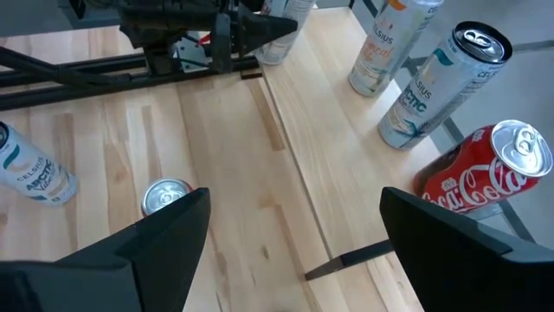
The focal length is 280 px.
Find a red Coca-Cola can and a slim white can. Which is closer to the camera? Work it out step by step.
Red Coca-Cola can: pixel (497, 164), depth ≈ 23.6 cm
Slim white can: pixel (33, 173), depth ≈ 34.9 cm
Comparison: 23.6 < 34.9
Answer: red Coca-Cola can
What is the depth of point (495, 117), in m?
1.755
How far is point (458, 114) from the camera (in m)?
1.725
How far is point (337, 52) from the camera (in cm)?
44.7
